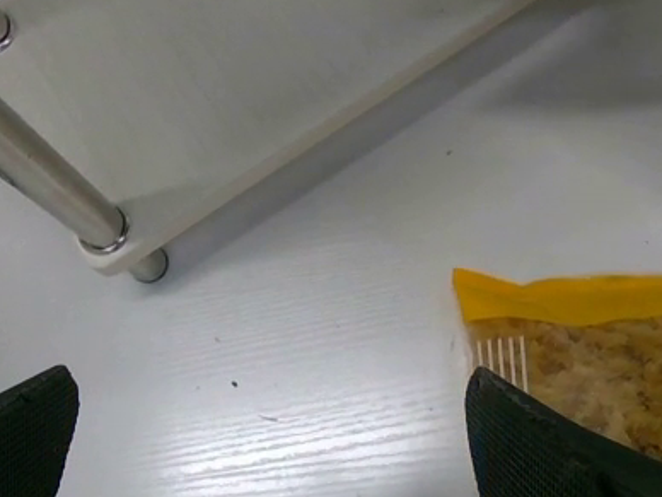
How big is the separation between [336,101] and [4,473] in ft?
0.981

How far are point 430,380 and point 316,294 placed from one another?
0.086 meters

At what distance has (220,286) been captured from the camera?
1.378 ft

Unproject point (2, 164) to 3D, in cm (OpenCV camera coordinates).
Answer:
(-13.2, -3.4, 26.5)

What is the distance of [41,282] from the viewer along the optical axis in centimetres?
43.4

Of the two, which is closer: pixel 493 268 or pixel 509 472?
pixel 509 472

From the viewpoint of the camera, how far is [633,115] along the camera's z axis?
42.9 cm

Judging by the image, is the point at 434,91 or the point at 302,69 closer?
the point at 302,69

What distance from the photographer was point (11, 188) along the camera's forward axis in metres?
0.461

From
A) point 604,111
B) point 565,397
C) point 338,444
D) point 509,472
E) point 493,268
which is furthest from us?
point 604,111

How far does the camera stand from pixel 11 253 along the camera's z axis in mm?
444

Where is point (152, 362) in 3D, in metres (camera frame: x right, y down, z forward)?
(-0.111, 0.071, 0.408)

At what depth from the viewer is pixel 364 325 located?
1.320 ft

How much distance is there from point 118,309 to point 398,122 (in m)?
0.217

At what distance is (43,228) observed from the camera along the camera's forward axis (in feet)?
1.468

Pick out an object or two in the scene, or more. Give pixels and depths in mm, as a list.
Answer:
- big yellow bag (652, 366): 340 mm

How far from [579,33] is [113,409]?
1.250 ft

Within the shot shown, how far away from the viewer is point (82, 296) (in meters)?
0.428
